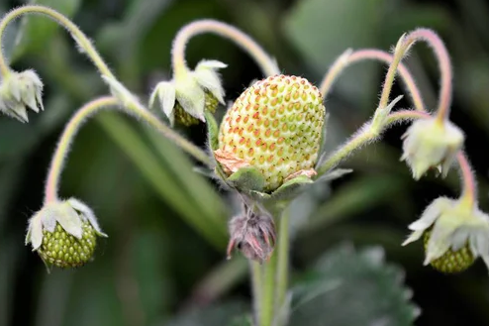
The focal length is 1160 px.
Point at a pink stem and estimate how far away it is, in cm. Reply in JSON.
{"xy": [441, 66], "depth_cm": 19.7}
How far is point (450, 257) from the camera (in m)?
0.219
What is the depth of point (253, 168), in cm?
21.0
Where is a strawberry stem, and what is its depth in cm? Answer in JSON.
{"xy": [225, 34], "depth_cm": 23.9}
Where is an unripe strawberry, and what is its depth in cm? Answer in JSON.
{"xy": [273, 129], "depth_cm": 21.6}
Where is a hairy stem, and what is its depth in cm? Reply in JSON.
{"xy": [102, 68], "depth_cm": 23.1}
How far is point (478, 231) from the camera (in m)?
0.216
